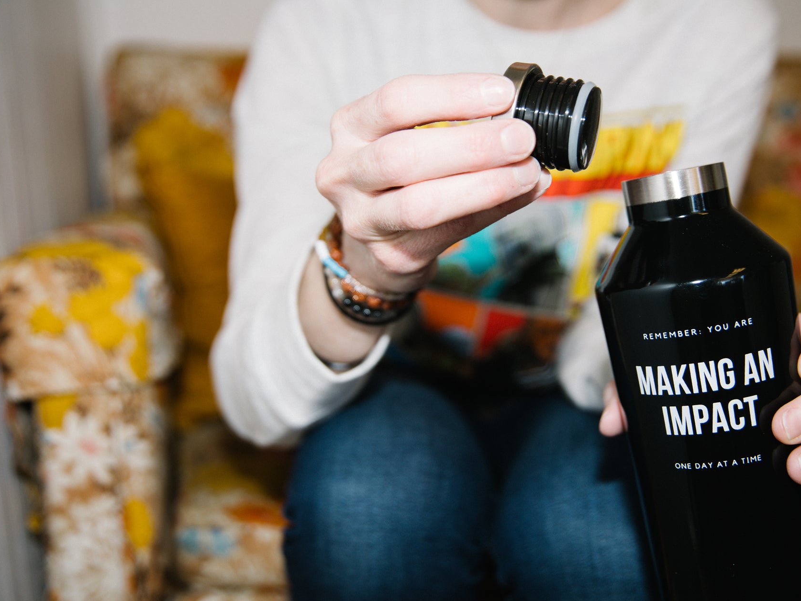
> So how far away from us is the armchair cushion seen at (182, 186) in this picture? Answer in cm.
91.9
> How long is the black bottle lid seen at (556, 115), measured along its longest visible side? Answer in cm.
4.8
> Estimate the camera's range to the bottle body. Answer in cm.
35.3
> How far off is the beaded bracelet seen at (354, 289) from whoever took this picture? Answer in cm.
44.2
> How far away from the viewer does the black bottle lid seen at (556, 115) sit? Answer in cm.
33.0
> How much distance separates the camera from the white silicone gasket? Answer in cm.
32.9
